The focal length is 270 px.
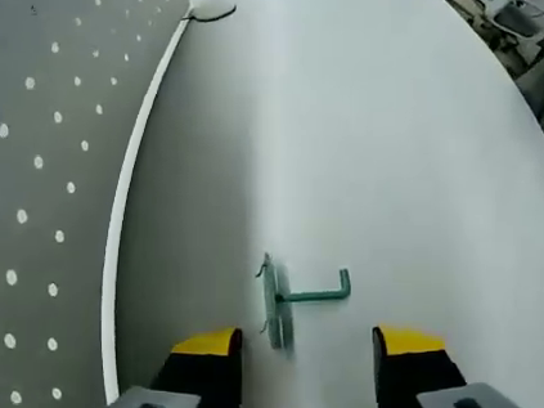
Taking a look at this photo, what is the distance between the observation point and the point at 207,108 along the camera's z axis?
18.6 cm

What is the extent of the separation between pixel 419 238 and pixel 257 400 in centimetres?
12.2

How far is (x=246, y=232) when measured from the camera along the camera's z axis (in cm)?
14.6

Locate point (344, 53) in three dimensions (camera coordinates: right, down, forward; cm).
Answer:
(5.8, -12.9, 20.1)

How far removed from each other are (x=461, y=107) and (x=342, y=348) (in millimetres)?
196

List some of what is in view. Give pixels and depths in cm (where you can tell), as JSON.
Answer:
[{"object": "pegboard", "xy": [5, 184]}, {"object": "black cable", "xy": [211, 18]}, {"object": "green hook assembly", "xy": [300, 299], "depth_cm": 12.5}]

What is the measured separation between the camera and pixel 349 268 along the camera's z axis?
133 mm

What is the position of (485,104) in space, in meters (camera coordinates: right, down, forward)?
(0.180, -0.086, 0.169)

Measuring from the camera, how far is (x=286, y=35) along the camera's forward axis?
0.218 meters

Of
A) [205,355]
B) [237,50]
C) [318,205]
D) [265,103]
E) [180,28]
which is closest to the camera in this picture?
[205,355]

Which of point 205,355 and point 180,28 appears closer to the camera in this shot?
point 205,355

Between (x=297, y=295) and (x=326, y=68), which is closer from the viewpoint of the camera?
(x=297, y=295)

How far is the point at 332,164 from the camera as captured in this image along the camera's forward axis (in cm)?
15.7

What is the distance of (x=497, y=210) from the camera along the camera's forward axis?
0.133 meters

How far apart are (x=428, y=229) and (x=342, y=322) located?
0.233 ft

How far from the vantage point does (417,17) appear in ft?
0.750

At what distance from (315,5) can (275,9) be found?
0.148 feet

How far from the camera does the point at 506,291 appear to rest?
0.112 metres
